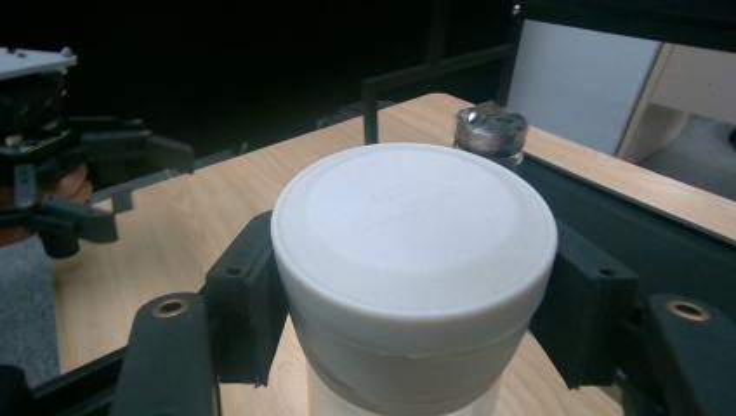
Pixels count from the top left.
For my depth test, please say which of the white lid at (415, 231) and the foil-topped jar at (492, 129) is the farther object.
The foil-topped jar.
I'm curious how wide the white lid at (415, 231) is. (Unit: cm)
Approx. 5.0 cm.
